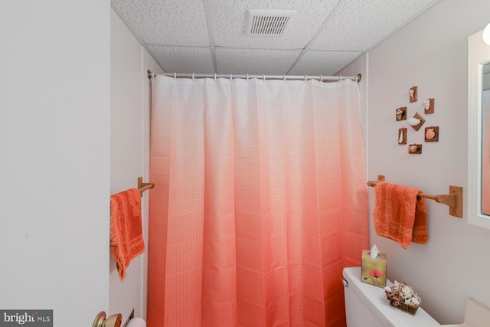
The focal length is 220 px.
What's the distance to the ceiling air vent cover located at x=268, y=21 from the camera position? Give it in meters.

about 1.119 meters

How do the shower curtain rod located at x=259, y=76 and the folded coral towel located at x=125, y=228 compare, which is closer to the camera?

the folded coral towel

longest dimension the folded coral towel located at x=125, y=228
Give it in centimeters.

about 41.3 centimeters

